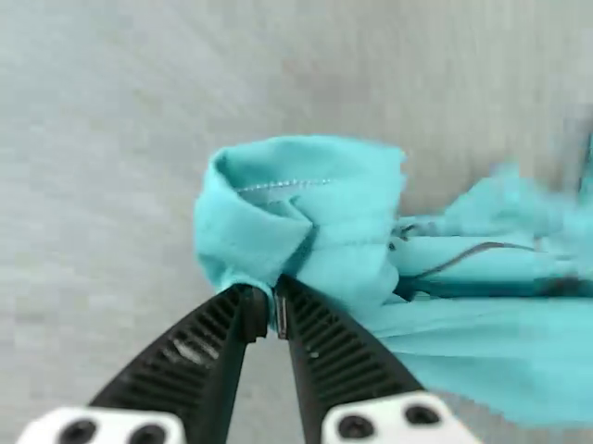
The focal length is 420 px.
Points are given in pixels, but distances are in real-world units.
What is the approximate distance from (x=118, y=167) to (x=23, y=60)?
6.0 cm

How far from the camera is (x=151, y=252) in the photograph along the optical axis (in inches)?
7.84

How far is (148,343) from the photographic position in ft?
0.661

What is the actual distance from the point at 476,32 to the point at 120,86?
0.180 m

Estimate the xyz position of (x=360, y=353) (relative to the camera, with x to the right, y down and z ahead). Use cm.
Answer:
(1.6, 3.0, 9.3)

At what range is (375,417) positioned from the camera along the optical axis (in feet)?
0.240

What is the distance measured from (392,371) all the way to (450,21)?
0.196m

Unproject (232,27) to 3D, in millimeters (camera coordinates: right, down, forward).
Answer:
(-26, -89, 198)

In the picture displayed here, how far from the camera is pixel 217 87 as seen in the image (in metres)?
0.199

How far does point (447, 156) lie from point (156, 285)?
162 mm

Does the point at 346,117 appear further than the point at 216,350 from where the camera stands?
Yes

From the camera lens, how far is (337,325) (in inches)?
4.07

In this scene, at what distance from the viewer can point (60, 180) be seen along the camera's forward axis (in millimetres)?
190

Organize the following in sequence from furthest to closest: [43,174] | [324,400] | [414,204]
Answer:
[414,204]
[43,174]
[324,400]

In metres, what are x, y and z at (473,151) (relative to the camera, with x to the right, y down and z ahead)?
(0.100, -0.035, 0.226)

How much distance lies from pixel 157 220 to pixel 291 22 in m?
0.114

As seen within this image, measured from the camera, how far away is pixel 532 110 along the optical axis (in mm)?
231

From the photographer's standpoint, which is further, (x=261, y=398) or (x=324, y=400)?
(x=261, y=398)

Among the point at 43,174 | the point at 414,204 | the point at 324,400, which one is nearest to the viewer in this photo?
the point at 324,400

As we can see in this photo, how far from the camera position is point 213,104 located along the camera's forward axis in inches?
7.83

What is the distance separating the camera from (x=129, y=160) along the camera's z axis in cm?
19.4

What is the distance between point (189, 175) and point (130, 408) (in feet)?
0.440

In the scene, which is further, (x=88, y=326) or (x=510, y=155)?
(x=510, y=155)
